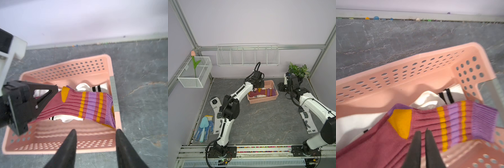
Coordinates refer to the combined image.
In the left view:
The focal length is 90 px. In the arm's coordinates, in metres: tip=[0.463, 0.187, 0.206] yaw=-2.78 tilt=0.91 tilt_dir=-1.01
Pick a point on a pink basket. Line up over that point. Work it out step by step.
Pink basket: pixel (62, 68)
Going straight down, the gripper lands at: (111, 130)
Gap right in the image ≈ -0.142 m
Gap up in the image ≈ 0.166 m
Image right, in the arm's axes = (cos(yaw), sin(yaw)) = (cos(-2.78), sin(-2.78)) = (-0.935, -0.354)
Image up, in the arm's axes = (-sin(yaw), cos(yaw)) = (0.354, -0.935)
Move = gap right · image right + gap up · image up = -0.142 · (-0.935, -0.354) + 0.166 · (0.354, -0.935) = (0.192, -0.105) m
Target = tip + move = (0.463, 0.187) + (0.192, -0.105) = (0.655, 0.082) m
Length of the move = √(0.192² + (-0.105)²) = 0.219 m
Already lined up (within 0.02 m)? 0.219 ≥ 0.02, so no
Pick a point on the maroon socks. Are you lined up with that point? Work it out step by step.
Maroon socks: pixel (71, 101)
Going straight down, the gripper lands at: (111, 130)
Gap right in the image ≈ -0.113 m
Gap up in the image ≈ 0.071 m
Image right, in the arm's axes = (cos(yaw), sin(yaw)) = (cos(-2.78), sin(-2.78)) = (-0.935, -0.354)
Image up, in the arm's axes = (-sin(yaw), cos(yaw)) = (0.354, -0.935)
Move = gap right · image right + gap up · image up = -0.113 · (-0.935, -0.354) + 0.071 · (0.354, -0.935) = (0.131, -0.026) m
Target = tip + move = (0.463, 0.187) + (0.131, -0.026) = (0.594, 0.161) m
Length of the move = √(0.131² + (-0.026)²) = 0.134 m
Lined up (within 0.02 m)? 0.134 ≥ 0.02, so no
